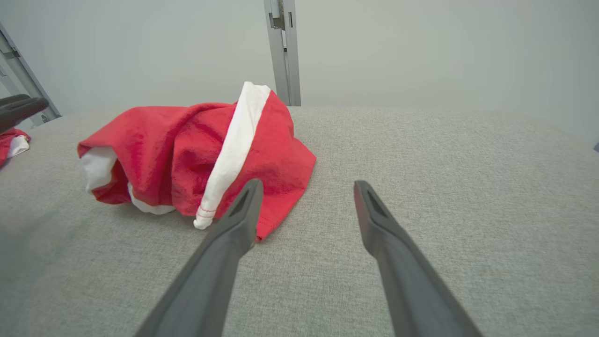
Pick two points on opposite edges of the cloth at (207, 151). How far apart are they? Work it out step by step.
Real span ≈ 18.2 cm
Opposite edges: (102, 128), (310, 174)
Apparent span = √((310 - 102)² + (174 - 128)²) = 213 px
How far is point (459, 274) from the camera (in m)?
0.164
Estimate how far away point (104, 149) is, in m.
0.177
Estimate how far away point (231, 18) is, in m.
0.625
